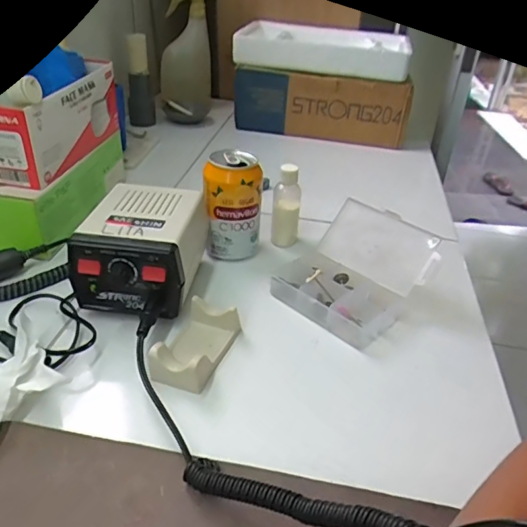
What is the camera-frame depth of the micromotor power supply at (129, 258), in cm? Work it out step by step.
Opposite edges: (67, 250), (204, 250)
Physical span parallel to the image plane ≈ 13.6 cm
Apparent span = 204 - 67 = 137 px
Focal length ≈ 490 px
Distance from the camera = focal length * physical span / apparent span = 490 * 13.6 / 137 = 48.6 cm
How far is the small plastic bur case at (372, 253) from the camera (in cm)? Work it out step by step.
Opposite edges: (398, 214), (314, 323)
Physical span parallel to the image plane ≈ 14.2 cm
Apparent span = sqrt((398 - 314)^2 + (323 - 214)^2) = 138 px
Distance from the camera = focal length * physical span / apparent span = 490 * 14.2 / 138 = 50.4 cm
